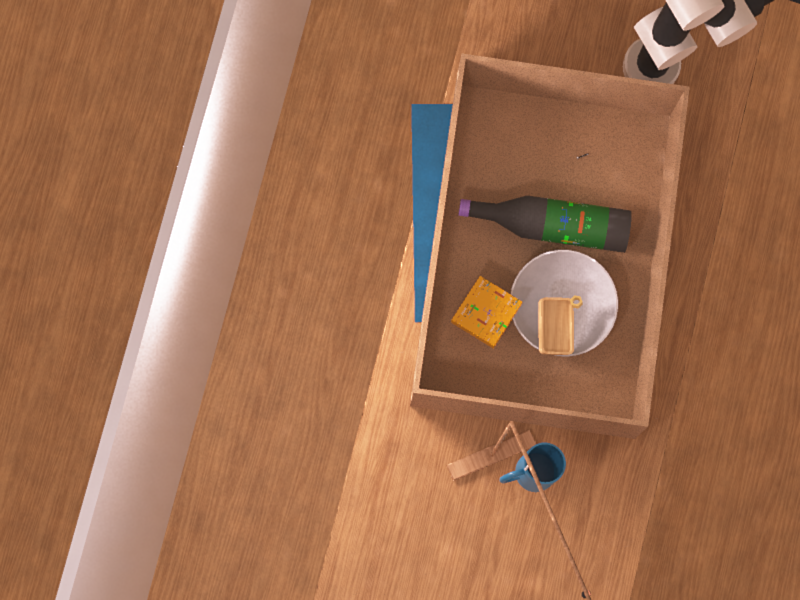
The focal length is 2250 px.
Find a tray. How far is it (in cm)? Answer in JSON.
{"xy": [556, 326], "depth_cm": 391.8}
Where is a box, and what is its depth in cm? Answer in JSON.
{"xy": [486, 312], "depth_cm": 390.9}
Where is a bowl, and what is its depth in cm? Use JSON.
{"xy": [567, 283], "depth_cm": 399.5}
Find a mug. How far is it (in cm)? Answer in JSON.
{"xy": [543, 465], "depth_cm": 368.4}
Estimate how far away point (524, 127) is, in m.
4.050
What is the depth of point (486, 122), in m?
4.049
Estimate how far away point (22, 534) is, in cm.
472.6
